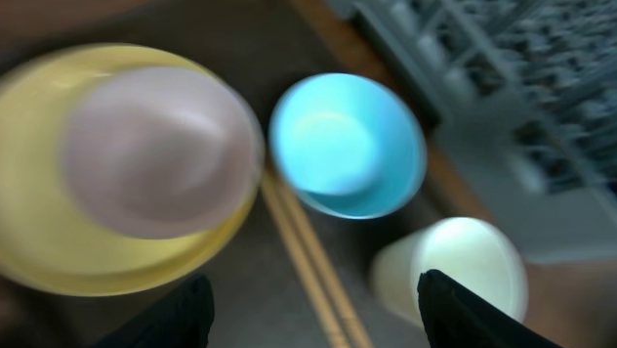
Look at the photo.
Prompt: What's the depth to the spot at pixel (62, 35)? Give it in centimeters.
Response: Close to 25.4 cm.

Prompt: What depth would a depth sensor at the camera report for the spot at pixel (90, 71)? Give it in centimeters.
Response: Its depth is about 24.3 cm.

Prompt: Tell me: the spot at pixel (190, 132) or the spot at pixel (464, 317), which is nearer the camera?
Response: The spot at pixel (464, 317) is nearer the lens.

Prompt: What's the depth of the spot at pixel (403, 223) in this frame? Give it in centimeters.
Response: I'd say 28.8 cm.

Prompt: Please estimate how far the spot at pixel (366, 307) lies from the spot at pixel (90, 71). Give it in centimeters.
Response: Estimated: 28.5 cm.

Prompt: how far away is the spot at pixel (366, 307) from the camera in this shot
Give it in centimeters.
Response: Its depth is about 25.7 cm.

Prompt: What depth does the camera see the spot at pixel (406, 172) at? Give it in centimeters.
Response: Looks like 24.7 cm.

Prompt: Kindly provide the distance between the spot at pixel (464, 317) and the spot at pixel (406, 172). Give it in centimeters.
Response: Around 18.7 cm, point to point.

